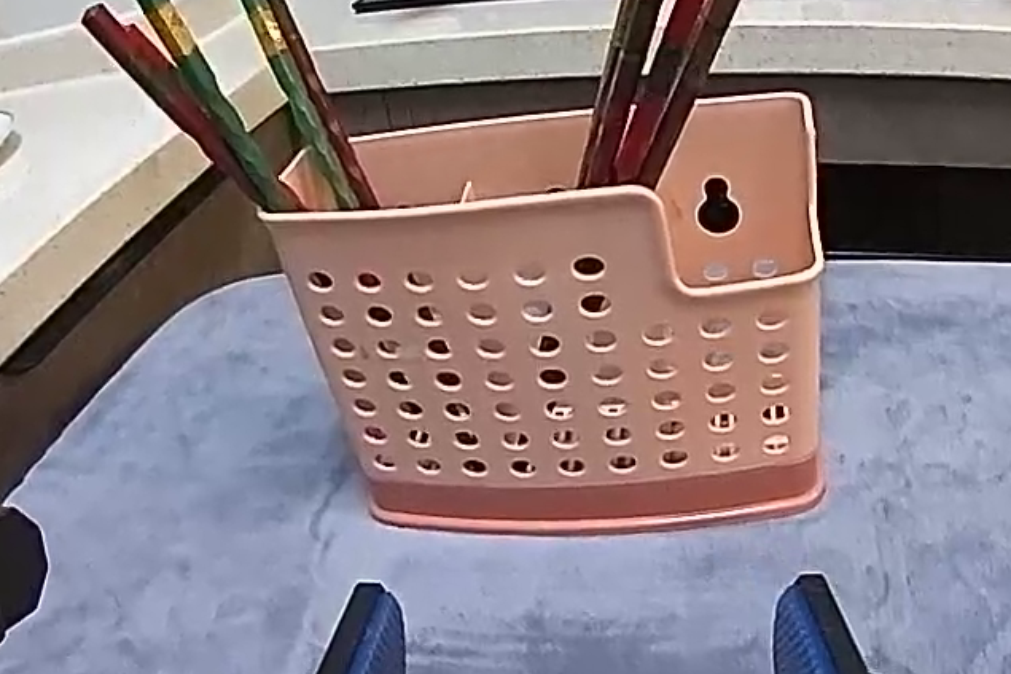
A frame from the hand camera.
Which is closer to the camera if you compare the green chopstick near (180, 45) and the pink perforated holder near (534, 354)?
the green chopstick
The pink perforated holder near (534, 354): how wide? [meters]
0.177 meters
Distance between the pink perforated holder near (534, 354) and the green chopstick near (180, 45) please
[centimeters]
15.4 centimeters
